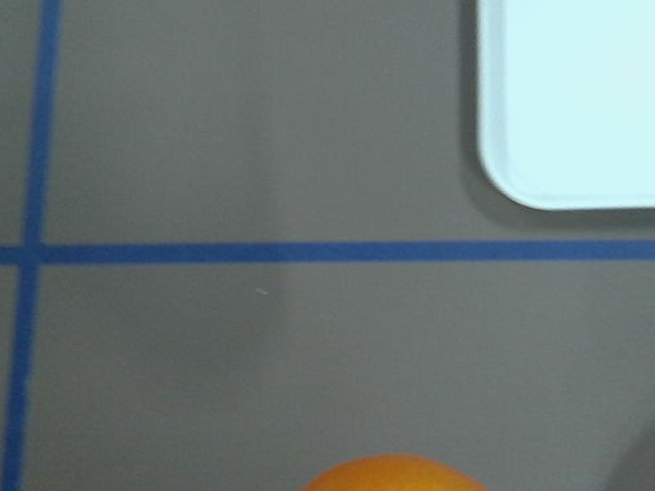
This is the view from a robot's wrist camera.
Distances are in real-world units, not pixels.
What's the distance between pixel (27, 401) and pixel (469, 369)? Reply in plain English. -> ~21.1 centimeters
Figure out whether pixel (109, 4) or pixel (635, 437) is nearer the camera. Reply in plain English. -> The closer one is pixel (635, 437).
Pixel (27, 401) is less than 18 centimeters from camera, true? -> No
